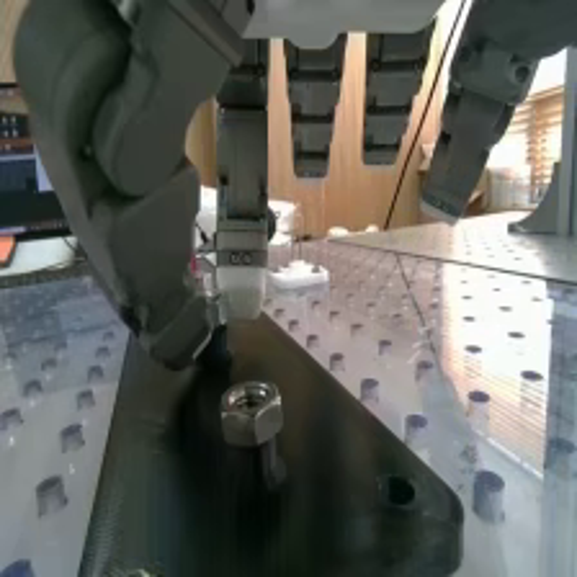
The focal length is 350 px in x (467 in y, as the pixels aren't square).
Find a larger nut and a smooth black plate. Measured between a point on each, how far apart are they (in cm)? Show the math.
Larger nut: pixel (251, 413), depth: about 7.1 cm
Smooth black plate: pixel (173, 501), depth: about 7.3 cm
Offset across the image: about 2.2 cm
Depth offset = 7.3 - 7.1 = 0.2 cm
Distance = sqrt(offset across the image^2 + depth offset^2) = sqrt(2.2^2 + 0.2^2) = 2.2 cm
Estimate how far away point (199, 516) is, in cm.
6.9
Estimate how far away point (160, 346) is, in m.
0.09
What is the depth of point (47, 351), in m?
0.19
